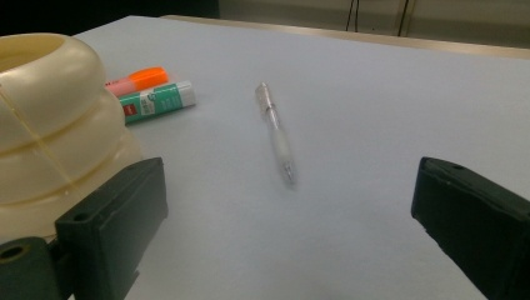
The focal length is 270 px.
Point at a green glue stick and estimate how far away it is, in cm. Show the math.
Position in the image: (163, 99)
Endpoints: (154, 87), (161, 112)
Span in the image = √((161 − 154)² + (112 − 87)²) = 26 px
Actual span ≈ 2.5 cm
Depth = focal length × actual span / span in the image = 270 × 2.5 / 26 = 26.0 cm
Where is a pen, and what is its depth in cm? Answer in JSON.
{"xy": [280, 144], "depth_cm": 21.8}
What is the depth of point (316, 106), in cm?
26.4
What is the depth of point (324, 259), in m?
0.147
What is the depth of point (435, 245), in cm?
14.8
